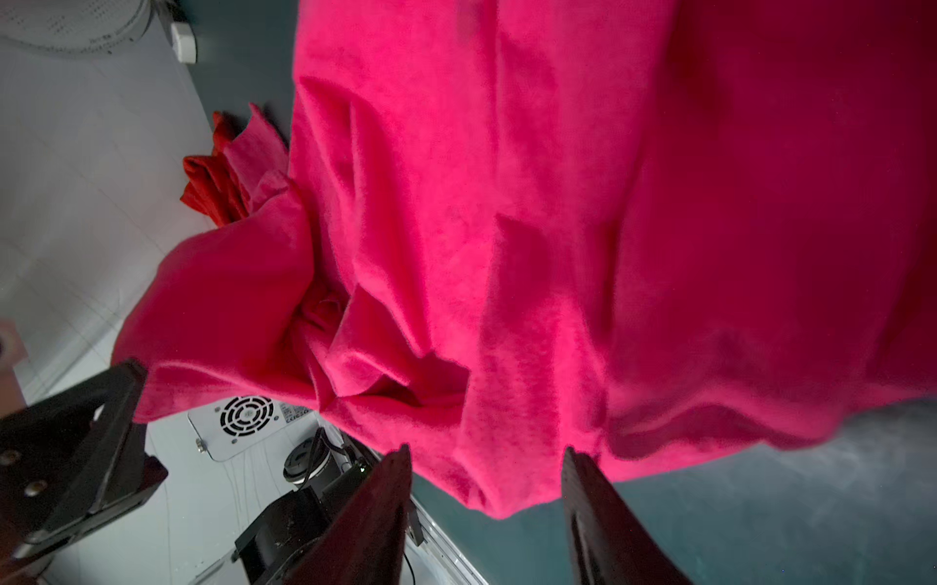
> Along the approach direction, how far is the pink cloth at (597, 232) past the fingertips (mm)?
17 millimeters
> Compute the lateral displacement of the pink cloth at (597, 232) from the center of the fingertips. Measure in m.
0.030 meters to the right
